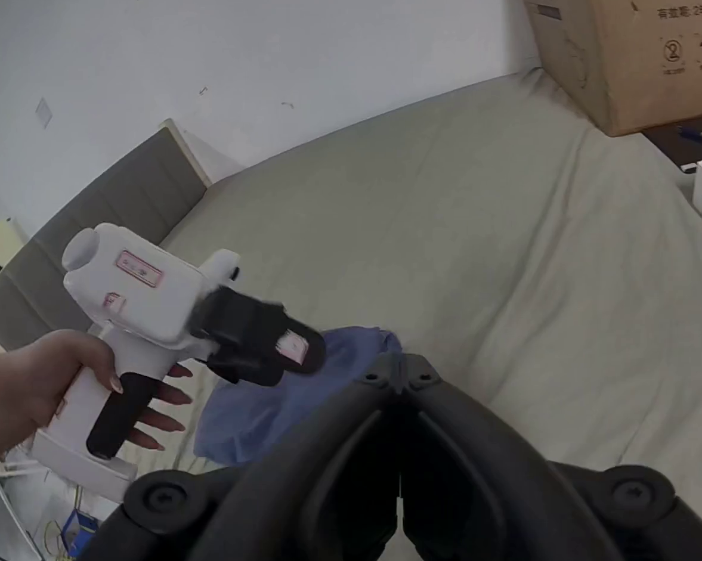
Need to know the nearer one: the surface at (x=132, y=40) or the surface at (x=604, y=301).
=> surface at (x=604, y=301)
Need to know the nearer one: the surface at (x=436, y=422) or the surface at (x=222, y=329).
=> surface at (x=436, y=422)
Need to know the nearer one: the surface at (x=276, y=175) or the surface at (x=412, y=196).
=> surface at (x=412, y=196)
The surface at (x=285, y=112) — depth? In cm, please. Just the number.
=> 119.8
Estimate the true distance between the surface at (x=285, y=112) and the surface at (x=222, y=329). In cm, please. Just the number.
=> 120.3
What is the distance between the surface at (x=436, y=422) and the surface at (x=412, y=196), measured point to point? In cm, please. Just the number.
=> 55.7
How far from the surface at (x=276, y=175) is the surface at (x=132, y=40)? In cm, please. Just the number.
=> 102.2
